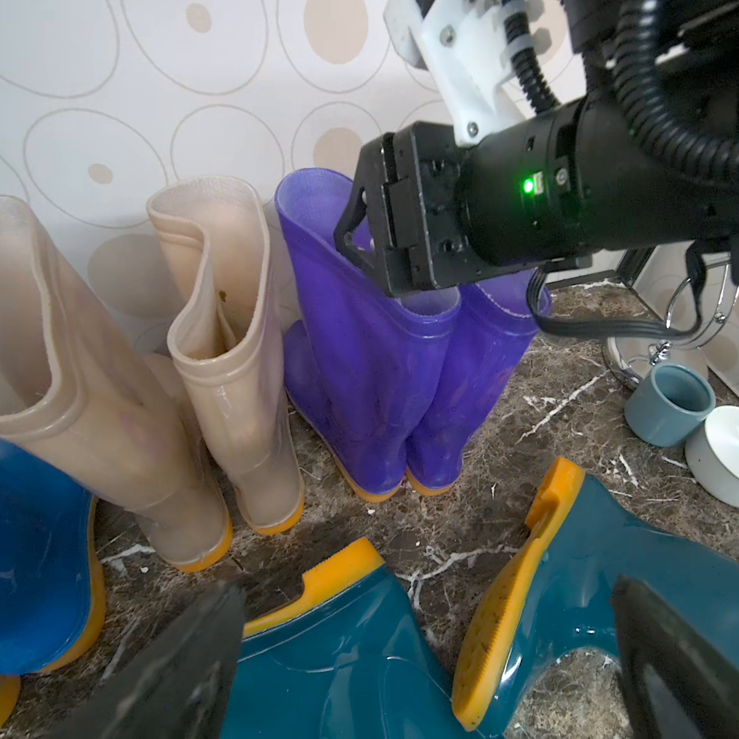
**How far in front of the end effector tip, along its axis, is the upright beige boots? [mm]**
~103 millimeters

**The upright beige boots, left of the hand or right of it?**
left

